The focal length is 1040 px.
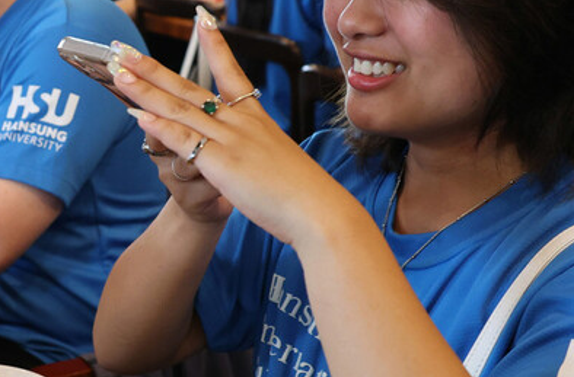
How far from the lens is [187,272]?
128cm

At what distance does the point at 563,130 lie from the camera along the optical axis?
44.8 inches

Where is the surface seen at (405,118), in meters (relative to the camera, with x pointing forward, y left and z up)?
(1.10, -0.12, 0.07)

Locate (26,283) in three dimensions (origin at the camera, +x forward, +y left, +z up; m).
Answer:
(1.85, 0.47, -0.17)

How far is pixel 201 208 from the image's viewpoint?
1.22m

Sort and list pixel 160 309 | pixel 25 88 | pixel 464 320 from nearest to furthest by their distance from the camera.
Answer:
1. pixel 464 320
2. pixel 160 309
3. pixel 25 88

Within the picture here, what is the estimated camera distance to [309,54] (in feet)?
12.1

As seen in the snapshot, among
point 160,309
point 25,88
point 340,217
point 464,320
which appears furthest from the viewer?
point 25,88

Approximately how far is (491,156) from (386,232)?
0.16 m

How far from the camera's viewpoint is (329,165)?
1.40 metres

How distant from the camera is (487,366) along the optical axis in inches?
40.9

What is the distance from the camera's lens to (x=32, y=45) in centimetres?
183

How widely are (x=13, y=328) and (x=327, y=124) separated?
730 millimetres

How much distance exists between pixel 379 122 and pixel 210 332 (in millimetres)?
452

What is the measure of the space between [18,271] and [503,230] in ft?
3.38

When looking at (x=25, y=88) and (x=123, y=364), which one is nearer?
(x=123, y=364)

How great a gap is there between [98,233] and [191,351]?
1.62 feet

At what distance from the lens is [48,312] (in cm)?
184

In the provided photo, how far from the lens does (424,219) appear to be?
1.25 meters

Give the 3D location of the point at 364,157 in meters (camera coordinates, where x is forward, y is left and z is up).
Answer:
(1.35, -0.10, 0.04)

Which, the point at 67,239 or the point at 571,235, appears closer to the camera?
the point at 571,235

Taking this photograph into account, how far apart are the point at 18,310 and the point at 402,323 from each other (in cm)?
115
